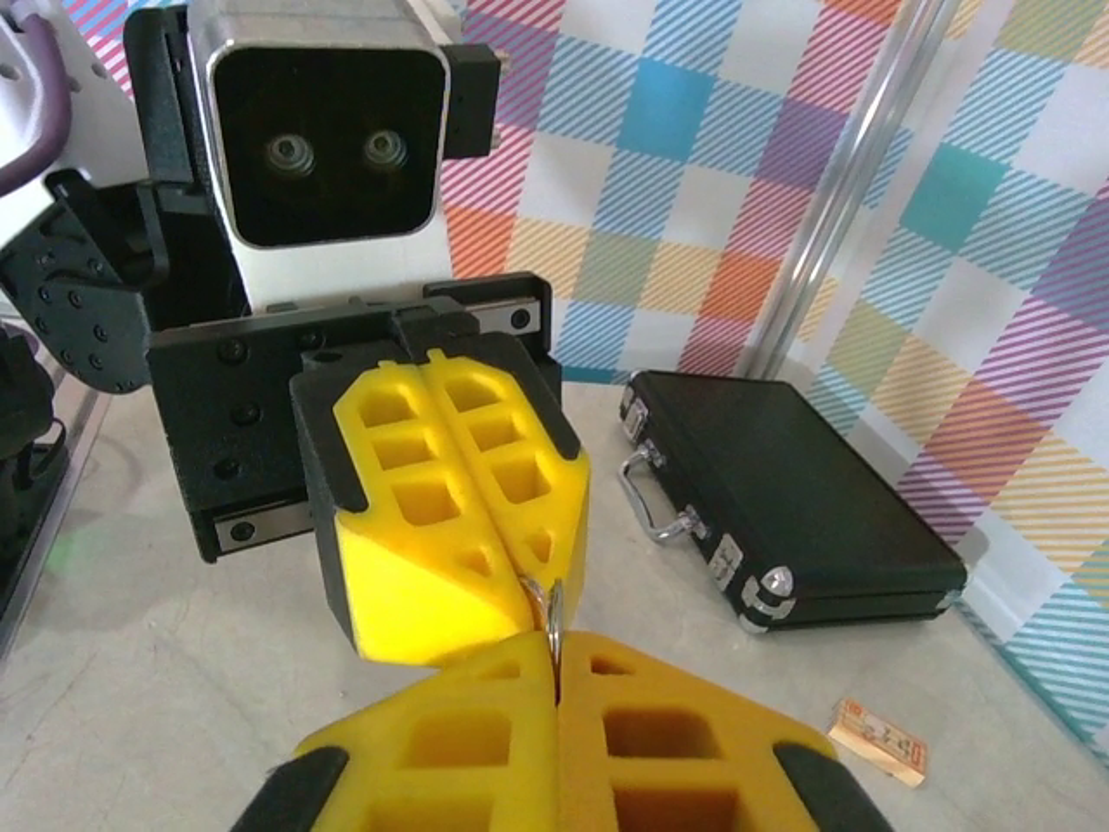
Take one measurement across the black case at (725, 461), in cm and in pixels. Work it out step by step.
True size ≈ 30.8 cm
Opposite edges: (639, 373), (878, 619)
Size in the image = √((878 − 639)² + (619 − 373)²) = 343 px
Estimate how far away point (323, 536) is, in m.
0.135
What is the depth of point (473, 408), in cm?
13.8
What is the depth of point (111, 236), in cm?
22.7
